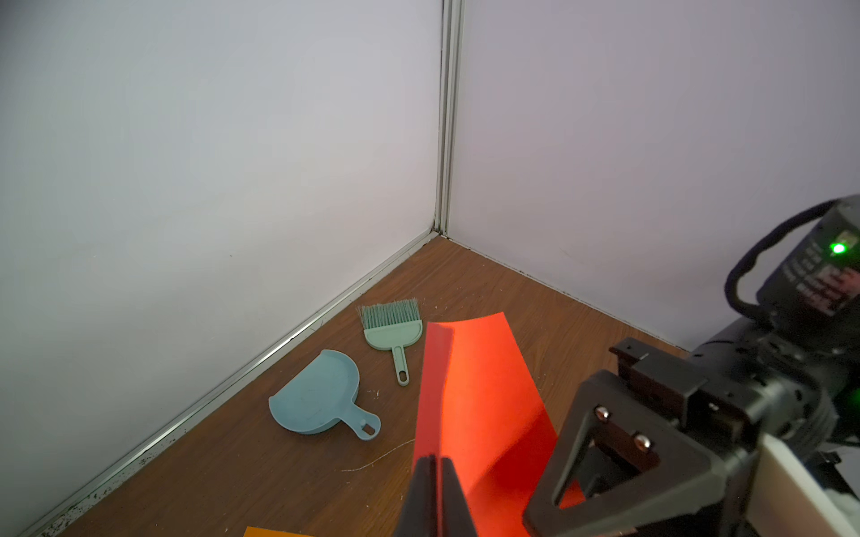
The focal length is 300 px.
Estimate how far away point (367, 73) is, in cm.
50.8
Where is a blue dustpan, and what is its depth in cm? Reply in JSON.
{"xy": [322, 396], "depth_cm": 51.7}
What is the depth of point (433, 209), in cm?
84.0
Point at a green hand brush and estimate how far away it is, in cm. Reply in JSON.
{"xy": [393, 325], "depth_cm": 61.7}
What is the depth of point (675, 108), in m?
0.463
